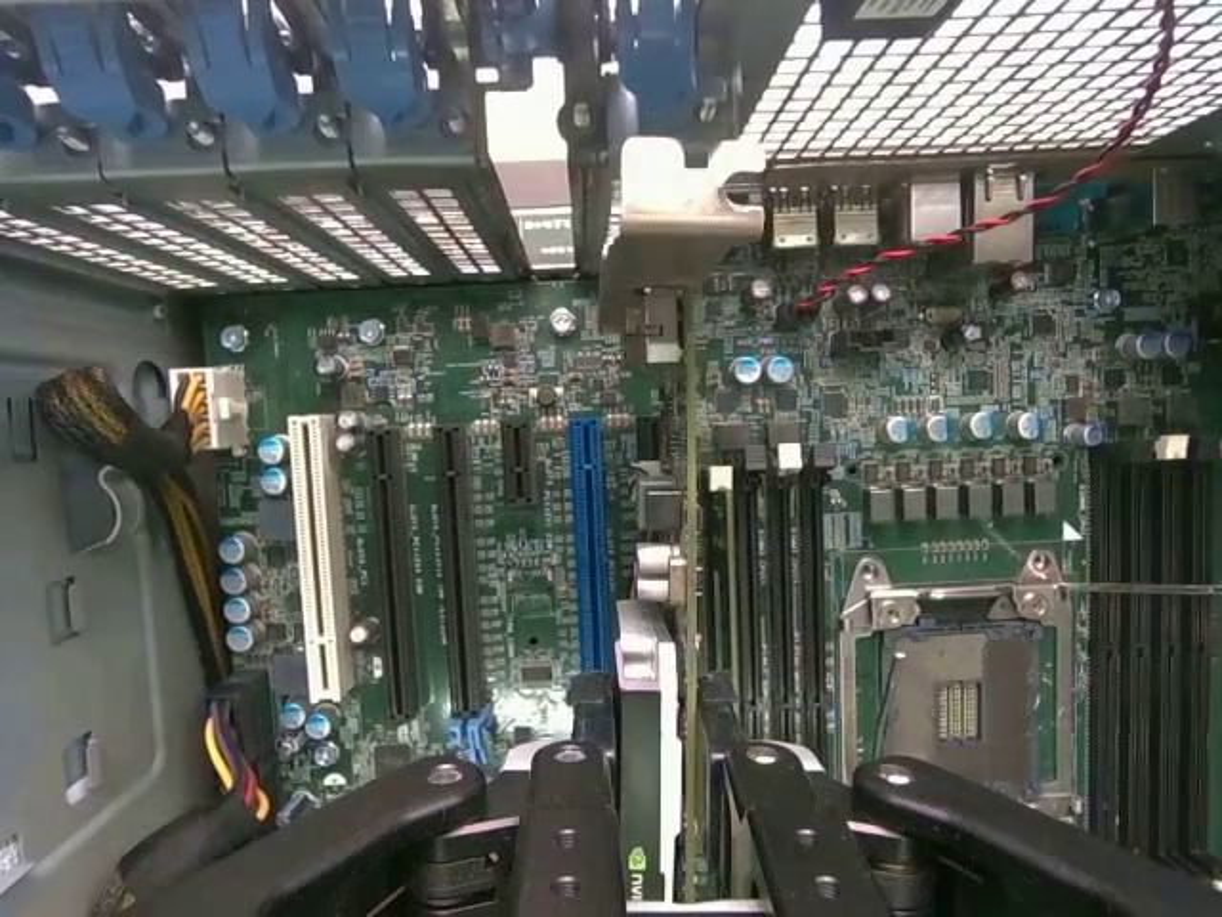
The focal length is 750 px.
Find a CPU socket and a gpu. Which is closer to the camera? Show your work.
CPU socket: pixel (955, 698), depth ~ 24.0 cm
Gpu: pixel (648, 661), depth ~ 13.7 cm
Comparison: 13.7 < 24.0
Closer to the camera: gpu
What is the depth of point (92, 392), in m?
0.163
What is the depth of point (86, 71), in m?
0.105
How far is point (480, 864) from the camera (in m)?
0.093
